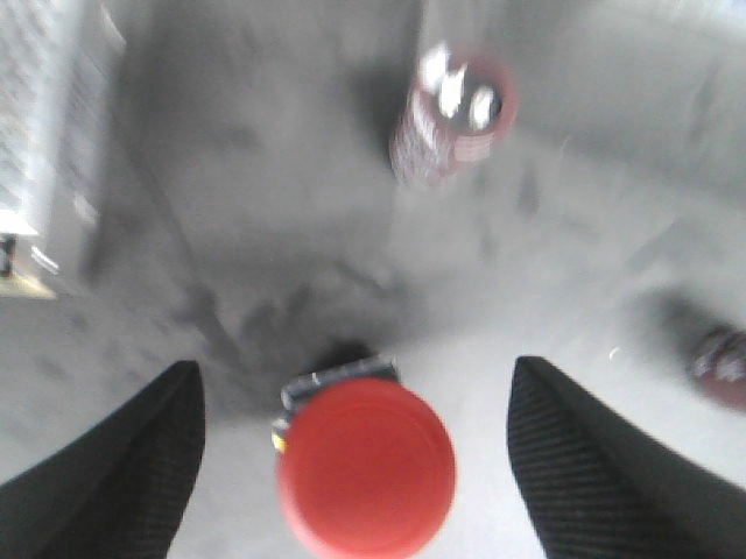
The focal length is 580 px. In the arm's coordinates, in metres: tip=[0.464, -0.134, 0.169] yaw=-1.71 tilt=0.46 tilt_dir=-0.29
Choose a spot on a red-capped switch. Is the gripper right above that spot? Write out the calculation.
Red-capped switch: at (364, 478)
Going straight down, the gripper lands at: (356, 389)
Gap right in the image: about 0.002 m
Gap up in the image: about -0.019 m
Image right, in the arm's axes = (cos(yaw), sin(yaw)) = (cos(-1.71), sin(-1.71)) = (-0.139, -0.990)
Image up, in the arm's axes = (-sin(yaw), cos(yaw)) = (0.990, -0.139)
Move = gap right * image right + gap up * image up = 0.002 * (-0.139, -0.990) + (-0.019) * (0.990, -0.139) = (-0.019, 0.001) m
Goal = tip + move = (0.464, -0.134) + (-0.019, 0.001) = (0.445, -0.133) m
Length of the move = sqrt((-0.019)^2 + 0.001^2) = 0.019 m
Lined up (within 0.02 m)? 0.019 < 0.02, so yes
